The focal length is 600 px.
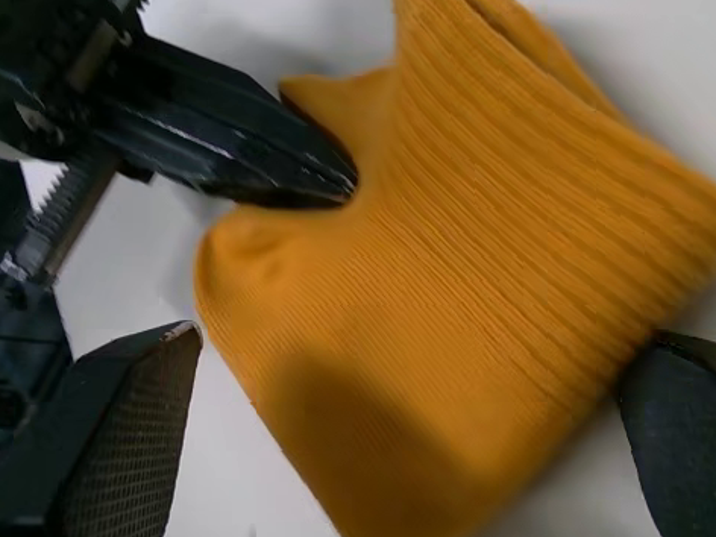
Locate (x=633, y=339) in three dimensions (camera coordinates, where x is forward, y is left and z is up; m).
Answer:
(0.088, -0.041, -0.010)

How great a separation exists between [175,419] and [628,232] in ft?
0.240

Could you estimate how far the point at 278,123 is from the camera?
0.488ft

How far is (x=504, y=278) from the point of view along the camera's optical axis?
9.7cm

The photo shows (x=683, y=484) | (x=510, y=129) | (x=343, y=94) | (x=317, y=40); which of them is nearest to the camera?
(x=683, y=484)

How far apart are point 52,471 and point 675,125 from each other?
10.4cm

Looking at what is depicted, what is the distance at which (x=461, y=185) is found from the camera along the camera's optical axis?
106 mm

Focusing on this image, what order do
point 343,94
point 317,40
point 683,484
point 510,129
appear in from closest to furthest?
point 683,484, point 510,129, point 343,94, point 317,40

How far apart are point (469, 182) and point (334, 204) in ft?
0.157

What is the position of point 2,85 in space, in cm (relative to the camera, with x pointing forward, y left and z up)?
(14.5, 8.8, 4.5)

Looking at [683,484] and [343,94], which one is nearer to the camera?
[683,484]

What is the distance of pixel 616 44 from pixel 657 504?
0.274 feet

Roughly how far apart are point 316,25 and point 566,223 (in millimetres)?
147

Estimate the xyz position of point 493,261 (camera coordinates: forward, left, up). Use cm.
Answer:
(9.9, -2.3, 0.1)

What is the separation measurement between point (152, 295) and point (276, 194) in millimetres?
95

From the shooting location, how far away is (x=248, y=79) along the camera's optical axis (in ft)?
0.501

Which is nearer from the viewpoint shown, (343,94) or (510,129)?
(510,129)

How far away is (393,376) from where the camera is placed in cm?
10.9

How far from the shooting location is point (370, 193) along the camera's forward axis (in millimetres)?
129

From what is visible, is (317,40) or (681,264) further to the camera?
(317,40)

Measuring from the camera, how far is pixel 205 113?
0.501ft

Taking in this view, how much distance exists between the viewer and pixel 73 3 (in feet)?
0.493

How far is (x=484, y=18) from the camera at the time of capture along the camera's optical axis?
0.110m
